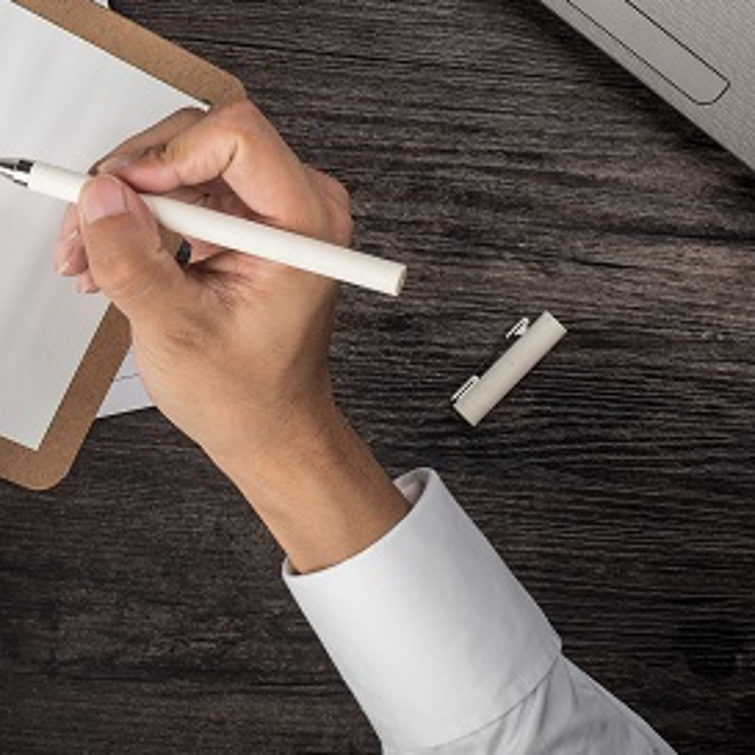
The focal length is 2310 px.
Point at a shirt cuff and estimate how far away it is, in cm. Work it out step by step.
Location: (430, 623)
Edge pixels: (380, 540), (488, 723)
Size in the image = √((488 - 380)² + (723 - 540)²) = 212 px
Real size ≈ 7.8 cm
Depth = focal length · real size / size in the image = 2310 · 7.8 / 212 = 85.0 cm
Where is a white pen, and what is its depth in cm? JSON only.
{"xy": [222, 230], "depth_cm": 75.3}
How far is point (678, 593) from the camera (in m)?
0.942
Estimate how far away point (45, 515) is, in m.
0.921
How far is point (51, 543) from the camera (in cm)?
92.2
